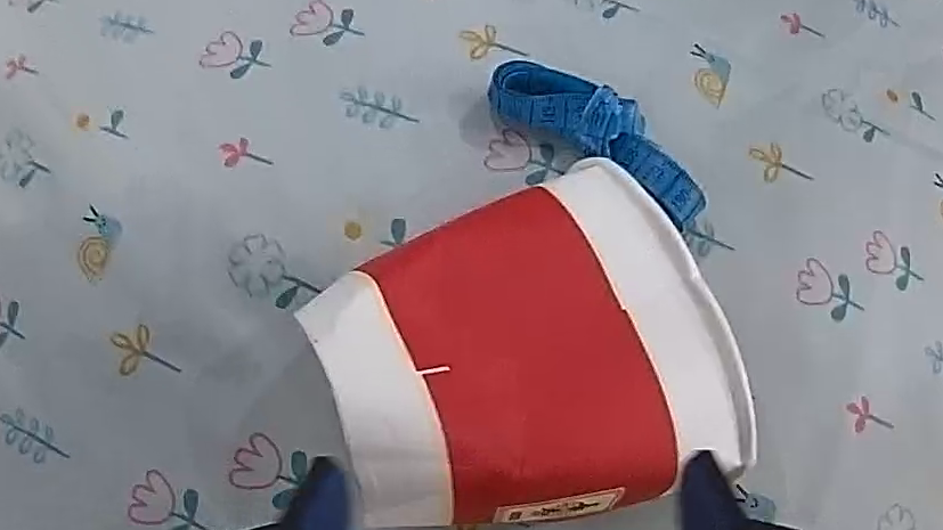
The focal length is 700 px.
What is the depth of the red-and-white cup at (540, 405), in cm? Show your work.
Actual span ~ 7.1 cm
Edge pixels: (476, 209), (577, 518)
Apparent span = sqrt((577 - 476)**2 + (518 - 209)**2) = 325 px
Depth = focal length * actual span / apparent span = 700 * 7.1 / 325 = 15.3 cm
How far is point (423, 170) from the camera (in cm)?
19.2
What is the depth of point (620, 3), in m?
0.219
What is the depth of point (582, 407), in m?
0.139
